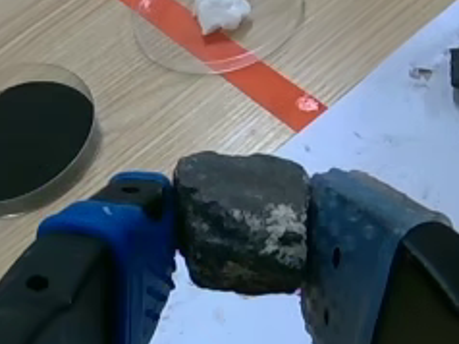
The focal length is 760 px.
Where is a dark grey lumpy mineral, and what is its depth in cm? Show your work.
Position in the image: (243, 221)
Edges: (176, 223), (307, 223)
Apparent size = 307 - 176 = 131 px
True size ≈ 2.4 cm
Distance from the camera = focal length × true size / apparent size = 760 × 2.4 / 131 = 13.9 cm
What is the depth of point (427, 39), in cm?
35.6
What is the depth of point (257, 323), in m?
0.296
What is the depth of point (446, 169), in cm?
31.6
